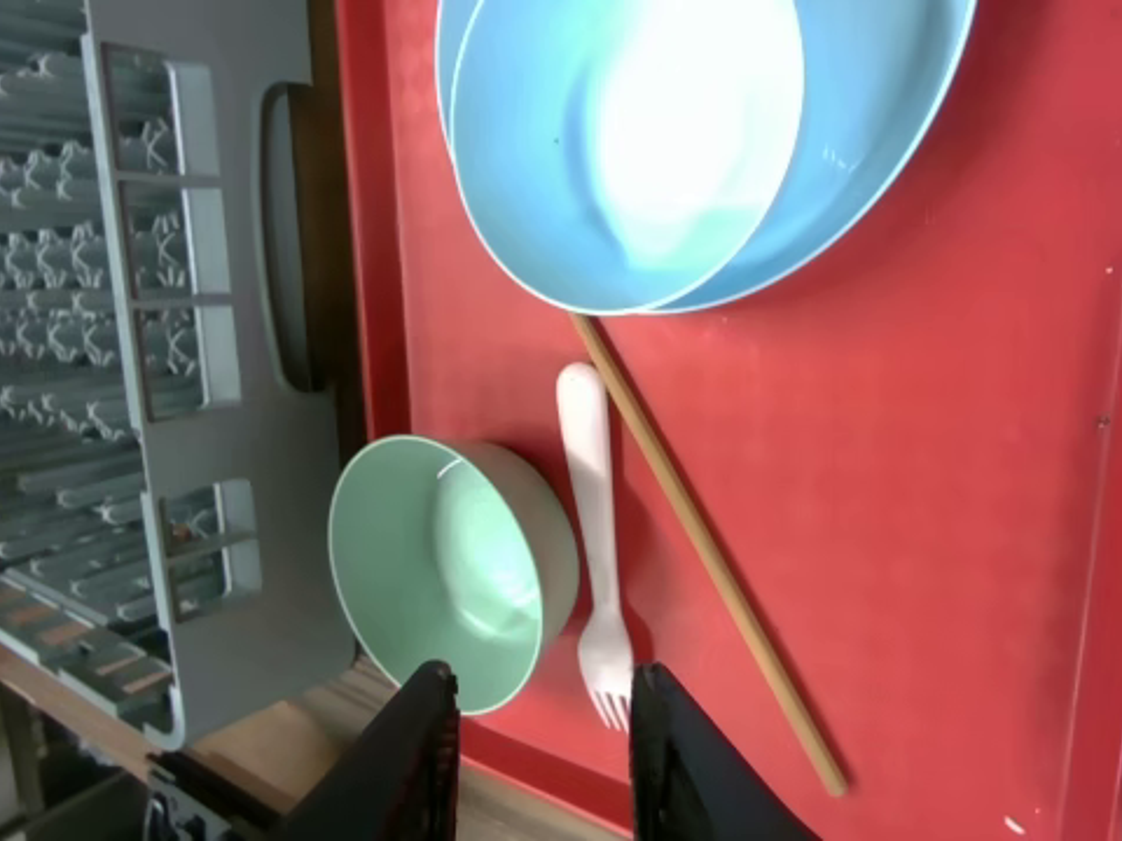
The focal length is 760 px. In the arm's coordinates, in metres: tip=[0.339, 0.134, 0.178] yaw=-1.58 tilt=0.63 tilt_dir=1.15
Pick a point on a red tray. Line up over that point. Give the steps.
Red tray: pixel (919, 409)
Spot straight below the gripper: (861, 436)
Offset right in the picture ≈ 0.016 m
Offset up in the picture ≈ 0.010 m
Picture right, in the arm's axes = (cos(yaw), sin(yaw)) = (cos(-1.58), sin(-1.58)) = (-0.009, -1.000)
Picture up, in the arm's axes = (-sin(yaw), cos(yaw)) = (1.000, -0.009)
Move = offset right × picture right + offset up × picture up = 0.016 × (-0.009, -1.000) + 0.010 × (1.000, -0.009) = (0.010, -0.016) m
Goal = tip + move = (0.339, 0.134) + (0.010, -0.016) = (0.349, 0.118) m
Length of the move = √(0.010² + (-0.016)²) = 0.019 m
Lined up before the move (within 0.02 m)? 0.019 < 0.02, so yes
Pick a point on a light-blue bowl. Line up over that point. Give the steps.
Light-blue bowl: pixel (629, 96)
Spot straight below the gripper: (861, 436)
Offset right in the picture ≈ -0.086 m
Offset up in the picture ≈ 0.113 m
Picture right, in the arm's axes = (cos(yaw), sin(yaw)) = (cos(-1.58), sin(-1.58)) = (-0.009, -1.000)
Picture up, in the arm's axes = (-sin(yaw), cos(yaw)) = (1.000, -0.009)
Move = offset right × picture right + offset up × picture up = -0.086 × (-0.009, -1.000) + 0.113 × (1.000, -0.009) = (0.114, 0.085) m
Goal = tip + move = (0.339, 0.134) + (0.114, 0.085) = (0.453, 0.219) m
Length of the move = √(0.114² + 0.085²) = 0.142 m
Lined up before the move (within 0.02 m)? 0.142 ≥ 0.02, so no
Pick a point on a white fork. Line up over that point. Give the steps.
White fork: pixel (578, 388)
Spot straight below the gripper: (861, 436)
Offset right in the picture ≈ -0.104 m
Offset up in the picture ≈ 0.007 m
Picture right, in the arm's axes = (cos(yaw), sin(yaw)) = (cos(-1.58), sin(-1.58)) = (-0.009, -1.000)
Picture up, in the arm's axes = (-sin(yaw), cos(yaw)) = (1.000, -0.009)
Move = offset right × picture right + offset up × picture up = -0.104 × (-0.009, -1.000) + 0.007 × (1.000, -0.009) = (0.008, 0.104) m
Goal = tip + move = (0.339, 0.134) + (0.008, 0.104) = (0.347, 0.238) m
Length of the move = √(0.008² + 0.104²) = 0.104 m
Lined up before the move (within 0.02 m)? 0.104 ≥ 0.02, so no
